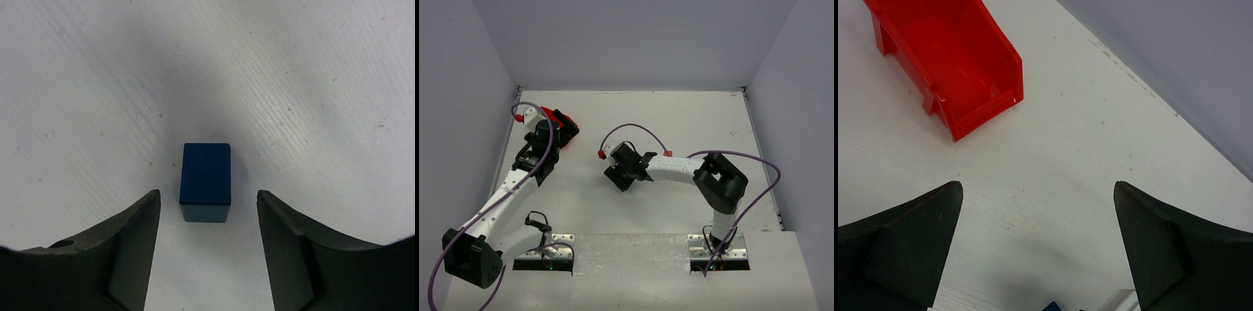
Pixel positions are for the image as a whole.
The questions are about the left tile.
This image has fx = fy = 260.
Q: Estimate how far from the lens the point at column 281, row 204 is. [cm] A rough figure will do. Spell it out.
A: eleven centimetres
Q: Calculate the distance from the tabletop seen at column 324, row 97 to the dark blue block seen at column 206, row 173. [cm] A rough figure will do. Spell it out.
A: eight centimetres
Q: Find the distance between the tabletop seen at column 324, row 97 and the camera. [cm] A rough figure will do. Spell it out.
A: fourteen centimetres
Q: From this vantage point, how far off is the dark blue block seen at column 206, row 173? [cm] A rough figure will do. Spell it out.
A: fourteen centimetres
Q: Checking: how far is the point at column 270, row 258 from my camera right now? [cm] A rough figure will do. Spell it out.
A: twelve centimetres
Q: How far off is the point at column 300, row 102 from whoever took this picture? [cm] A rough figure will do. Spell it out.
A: fourteen centimetres
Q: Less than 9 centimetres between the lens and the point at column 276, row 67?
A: no
